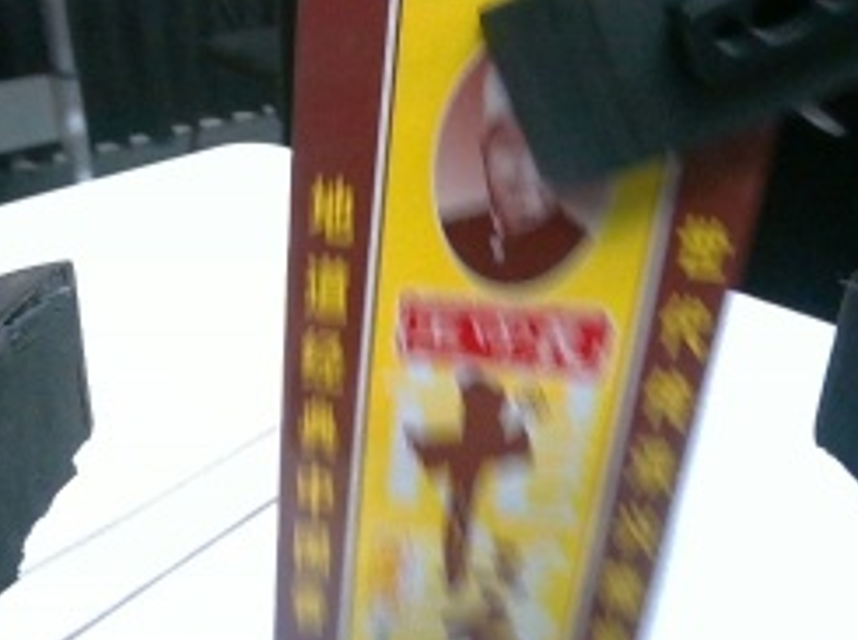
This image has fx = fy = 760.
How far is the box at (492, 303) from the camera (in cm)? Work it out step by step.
Real span ~ 4.9 cm
Opposite edges: (290, 296), (721, 311)
Span in the image = sqrt((721 - 290)**2 + (311 - 296)**2) = 431 px
Depth = focal length * real span / span in the image = 760 * 4.9 / 431 = 8.6 cm
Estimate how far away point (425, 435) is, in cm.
9.5
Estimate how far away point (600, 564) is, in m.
0.097
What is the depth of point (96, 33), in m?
2.238
